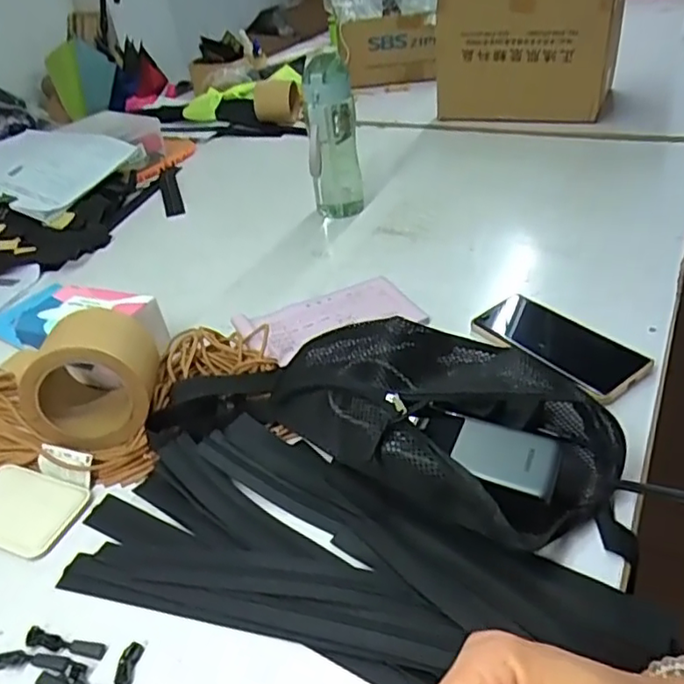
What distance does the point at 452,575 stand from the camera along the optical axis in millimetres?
406

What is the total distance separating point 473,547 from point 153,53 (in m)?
2.635

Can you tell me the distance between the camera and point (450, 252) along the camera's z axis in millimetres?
745

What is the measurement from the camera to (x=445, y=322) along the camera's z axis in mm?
653

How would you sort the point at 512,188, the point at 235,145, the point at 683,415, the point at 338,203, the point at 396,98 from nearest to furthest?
the point at 338,203 < the point at 512,188 < the point at 235,145 < the point at 396,98 < the point at 683,415

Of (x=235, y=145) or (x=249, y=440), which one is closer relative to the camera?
(x=249, y=440)

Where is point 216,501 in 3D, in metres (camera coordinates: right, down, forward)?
(-0.100, 0.126, 0.478)

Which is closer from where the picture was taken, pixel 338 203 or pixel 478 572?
pixel 478 572

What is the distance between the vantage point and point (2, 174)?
954 millimetres

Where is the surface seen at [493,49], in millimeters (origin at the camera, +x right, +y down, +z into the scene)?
(260, -502, 1035)

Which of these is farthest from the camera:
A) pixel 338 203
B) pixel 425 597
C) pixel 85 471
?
pixel 338 203

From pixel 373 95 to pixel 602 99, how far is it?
49.3 cm

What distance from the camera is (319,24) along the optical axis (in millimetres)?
2624

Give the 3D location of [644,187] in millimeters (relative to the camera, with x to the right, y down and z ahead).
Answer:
(518, -265, 1032)

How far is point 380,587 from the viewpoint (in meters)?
0.412

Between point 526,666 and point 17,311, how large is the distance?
0.728 meters

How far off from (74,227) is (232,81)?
2.008 ft

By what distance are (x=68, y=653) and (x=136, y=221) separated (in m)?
0.679

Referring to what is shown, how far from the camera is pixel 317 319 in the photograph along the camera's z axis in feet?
2.185

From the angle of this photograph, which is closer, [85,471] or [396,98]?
[85,471]

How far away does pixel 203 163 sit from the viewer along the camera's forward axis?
3.722 feet

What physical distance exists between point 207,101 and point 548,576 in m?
1.124

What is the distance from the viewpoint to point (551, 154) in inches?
39.40
